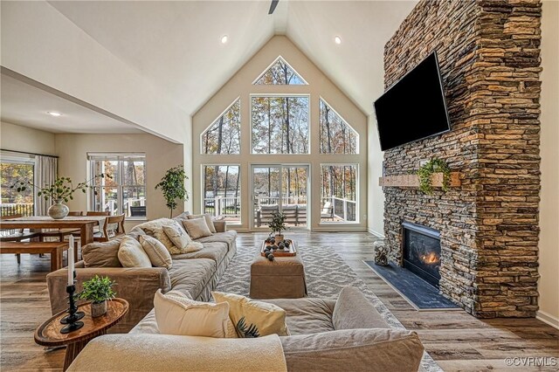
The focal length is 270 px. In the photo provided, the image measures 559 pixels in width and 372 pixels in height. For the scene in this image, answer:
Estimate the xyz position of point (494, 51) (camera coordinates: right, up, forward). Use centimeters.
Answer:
(228, 143, 286)

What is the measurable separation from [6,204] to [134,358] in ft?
24.6

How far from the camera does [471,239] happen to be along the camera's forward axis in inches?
116

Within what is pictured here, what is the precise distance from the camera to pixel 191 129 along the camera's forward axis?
7.52 m

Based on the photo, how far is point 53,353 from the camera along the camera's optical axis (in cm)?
227

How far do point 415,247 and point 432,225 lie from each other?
69 centimetres

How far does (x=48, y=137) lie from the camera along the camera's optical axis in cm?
688

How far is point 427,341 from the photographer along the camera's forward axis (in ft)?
7.95

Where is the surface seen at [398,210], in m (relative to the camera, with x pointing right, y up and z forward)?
(2.05, -0.43, 4.64)

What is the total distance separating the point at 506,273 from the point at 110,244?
13.6ft

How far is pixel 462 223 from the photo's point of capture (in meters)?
3.07

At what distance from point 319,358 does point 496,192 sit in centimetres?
287

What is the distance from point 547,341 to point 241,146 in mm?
6786

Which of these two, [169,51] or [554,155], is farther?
[169,51]

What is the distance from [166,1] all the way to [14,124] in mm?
5100

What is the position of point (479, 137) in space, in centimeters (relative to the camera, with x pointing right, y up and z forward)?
(212, 51, 286)

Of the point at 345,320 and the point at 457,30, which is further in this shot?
the point at 457,30

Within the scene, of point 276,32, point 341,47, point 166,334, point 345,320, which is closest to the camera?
point 166,334

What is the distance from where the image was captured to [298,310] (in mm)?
2031

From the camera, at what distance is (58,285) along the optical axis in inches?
96.7

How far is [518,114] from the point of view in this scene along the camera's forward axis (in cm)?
286

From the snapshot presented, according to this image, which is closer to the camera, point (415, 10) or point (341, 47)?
point (415, 10)

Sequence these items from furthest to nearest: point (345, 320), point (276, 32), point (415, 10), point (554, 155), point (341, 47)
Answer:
point (276, 32) → point (341, 47) → point (415, 10) → point (554, 155) → point (345, 320)
